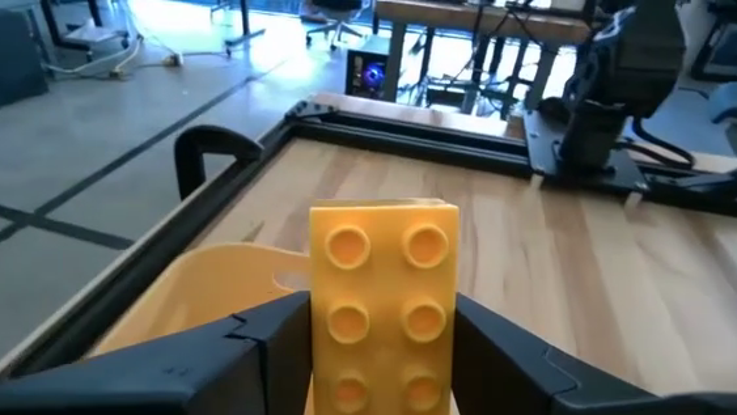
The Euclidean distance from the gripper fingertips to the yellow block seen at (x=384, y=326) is 1.7 cm.
